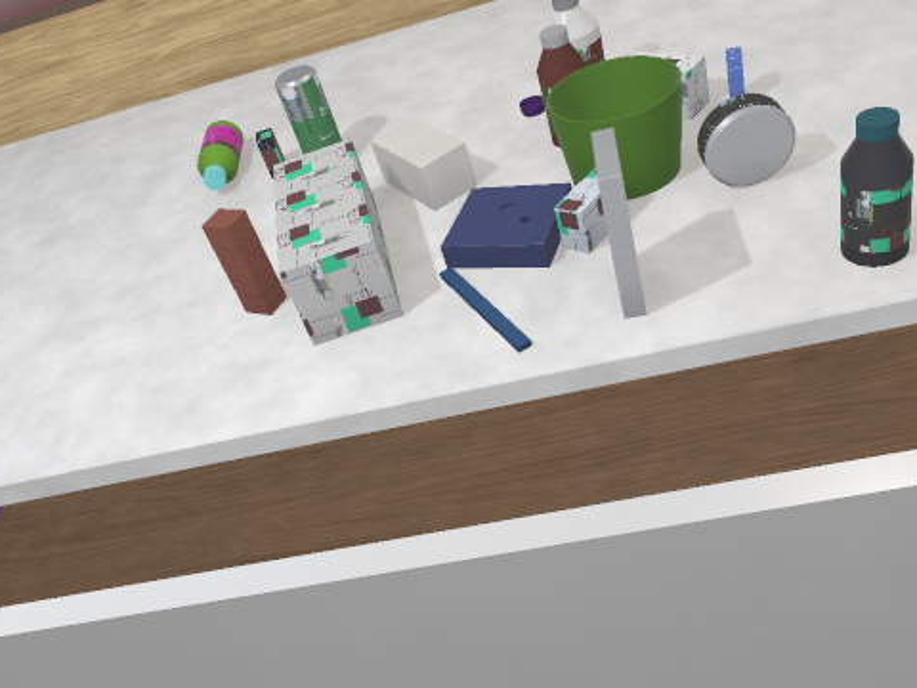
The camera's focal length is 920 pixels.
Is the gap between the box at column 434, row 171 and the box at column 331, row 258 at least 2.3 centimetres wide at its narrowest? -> Yes
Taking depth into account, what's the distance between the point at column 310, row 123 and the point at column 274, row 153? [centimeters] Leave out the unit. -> 9.3
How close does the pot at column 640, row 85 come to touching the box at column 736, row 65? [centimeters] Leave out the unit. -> 8.4
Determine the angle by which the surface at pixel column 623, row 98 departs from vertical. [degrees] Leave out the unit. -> 6
